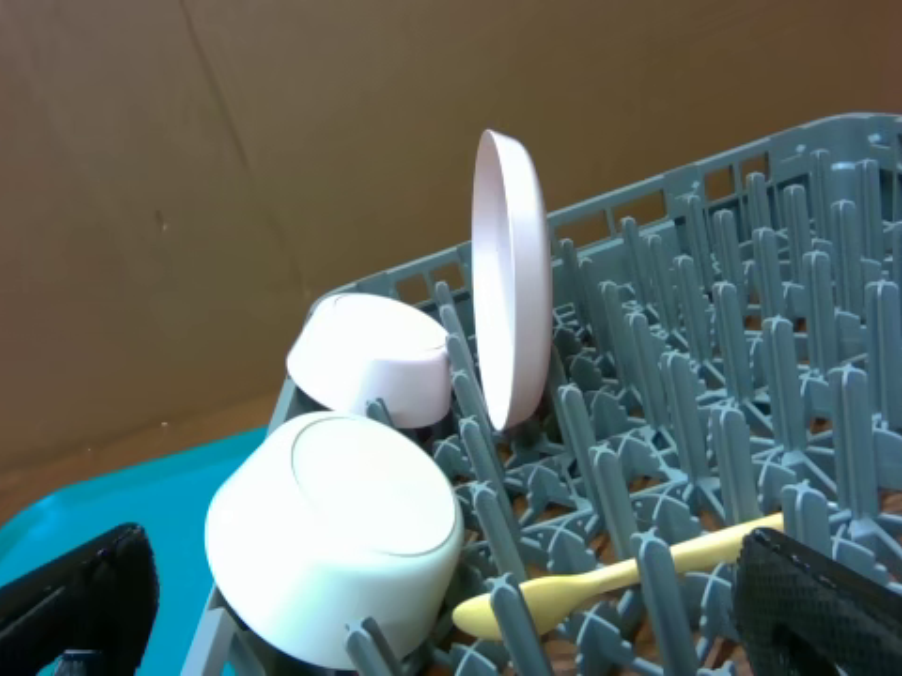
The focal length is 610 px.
TCP to the bowl near (339, 526) along tool axis (millimetres)	116
the bowl near (339, 526) L-R distance from jaws (millimetres)	42 left
